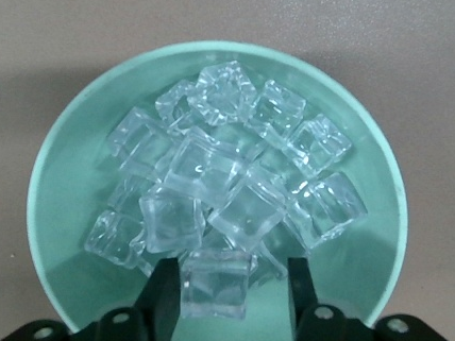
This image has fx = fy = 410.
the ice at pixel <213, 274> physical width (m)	0.024
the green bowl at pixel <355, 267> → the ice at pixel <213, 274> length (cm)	5.3
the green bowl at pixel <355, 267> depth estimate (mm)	153
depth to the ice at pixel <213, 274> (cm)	15.1
